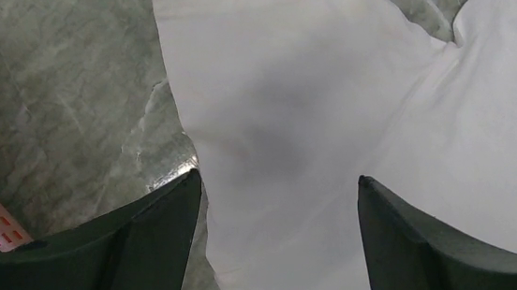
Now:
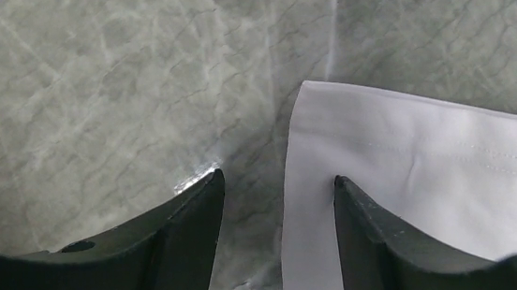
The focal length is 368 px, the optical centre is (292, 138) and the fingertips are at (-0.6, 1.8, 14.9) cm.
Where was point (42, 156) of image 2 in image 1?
[8, 8]
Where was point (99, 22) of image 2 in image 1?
out of view
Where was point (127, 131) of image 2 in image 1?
out of view
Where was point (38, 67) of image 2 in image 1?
out of view
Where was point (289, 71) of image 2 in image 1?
out of view
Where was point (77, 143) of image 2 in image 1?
out of view
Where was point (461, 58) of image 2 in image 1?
out of view
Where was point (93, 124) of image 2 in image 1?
out of view
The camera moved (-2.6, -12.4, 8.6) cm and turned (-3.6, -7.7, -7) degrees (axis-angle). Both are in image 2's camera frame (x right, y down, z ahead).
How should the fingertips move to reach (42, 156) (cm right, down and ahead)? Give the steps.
In image 1: (8, 8)
Lens distortion: small
Without the rotation = (8, 8) rotated by (3.6, 7.7, 7) degrees = (91, -35)
Parallax in y = -35 - 156 = -191 px
Pixels from centre = -35 - 138 = -173 px
Depth = (focal length * move down - pixels from centre * move ahead) / parallax = (368 * (-12.4) - (-173) * 8.6) / (-191) = (-4563.2 - (-1487.8)) / (-191) = -3075.4 / (-191) = 16.1 cm
Right of the camera ~ -11.1 cm
Down from the camera ~ 0.8 cm
From the fingertips = (right, down, depth) - fingertips = (-11.1, 0.8, 16.1) - (-0.6, 1.8, 14.9) = (-10.5, -1.0, 1.2) cm
Between the fingers? no
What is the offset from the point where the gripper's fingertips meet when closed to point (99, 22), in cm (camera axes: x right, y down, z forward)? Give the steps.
In image 1: out of view, so can't triangulate
Depth by eye ~ 15.0 cm
Right of the camera ~ -8.0 cm
Down from the camera ~ -4.8 cm
From the fingertips = (right, down, depth) - fingertips = (-8.0, -4.8, 15.0) - (-0.6, 1.8, 14.9) = (-7.4, -6.6, 0.1) cm
Between the fingers? no
